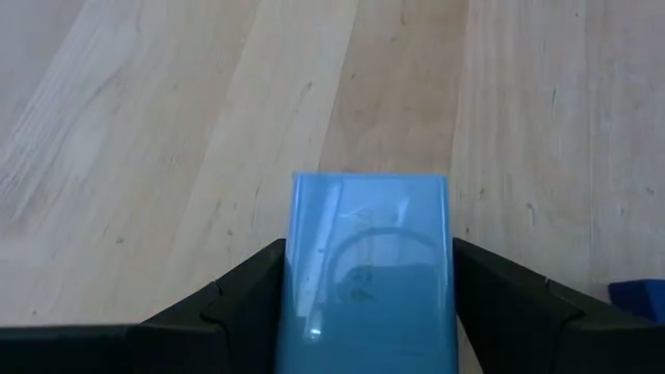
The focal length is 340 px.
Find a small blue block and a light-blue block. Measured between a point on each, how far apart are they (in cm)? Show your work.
Small blue block: pixel (636, 295), depth ≈ 8.9 cm
Light-blue block: pixel (368, 321), depth ≈ 8.4 cm
Offset in the image plane ≈ 7.2 cm
Depth offset = 8.9 - 8.4 = 0.5 cm
Distance = sqrt(offset in the image plane^2 + depth offset^2) = sqrt(7.2^2 + 0.5^2) = 7.2 cm
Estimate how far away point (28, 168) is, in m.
0.136
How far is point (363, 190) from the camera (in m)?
0.093
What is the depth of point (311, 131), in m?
0.127
